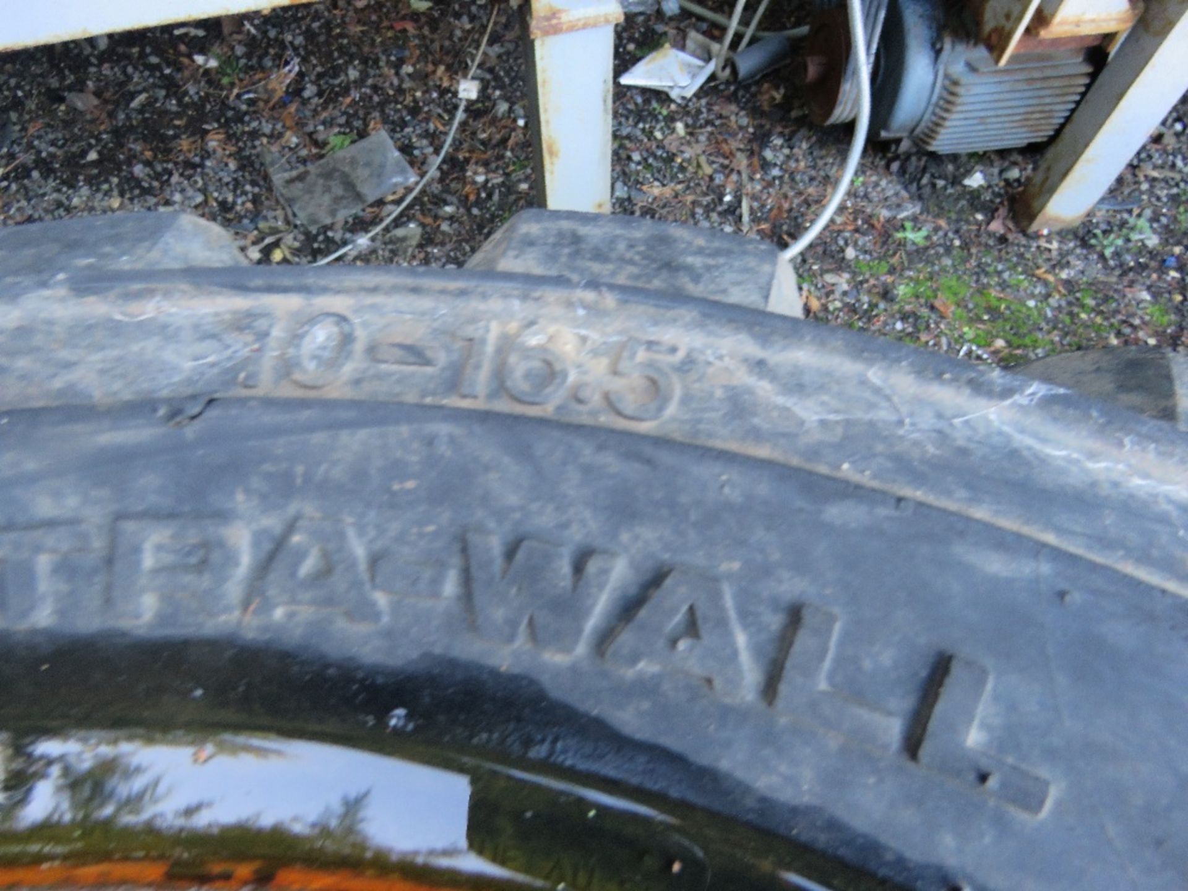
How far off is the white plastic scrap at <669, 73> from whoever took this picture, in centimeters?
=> 159.6 cm
